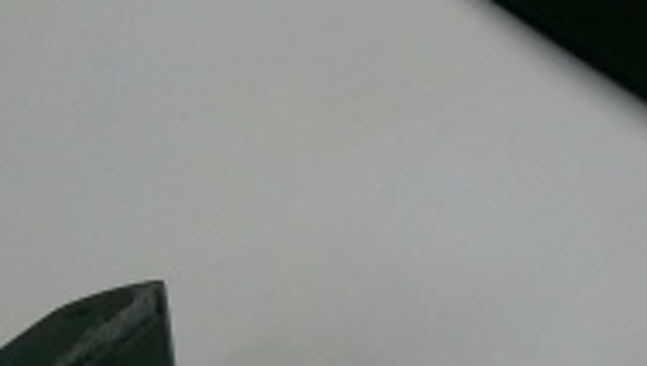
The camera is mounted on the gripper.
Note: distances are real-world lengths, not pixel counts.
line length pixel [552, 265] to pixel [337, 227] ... 6.6 cm.
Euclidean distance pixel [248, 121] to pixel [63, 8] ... 9.3 cm.
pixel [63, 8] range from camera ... 30.3 cm.
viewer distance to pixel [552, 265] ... 21.4 cm.
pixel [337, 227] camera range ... 22.3 cm.
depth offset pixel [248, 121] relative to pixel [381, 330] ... 6.3 cm.
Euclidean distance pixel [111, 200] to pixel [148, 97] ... 4.9 cm.
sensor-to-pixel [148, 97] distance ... 26.5 cm.
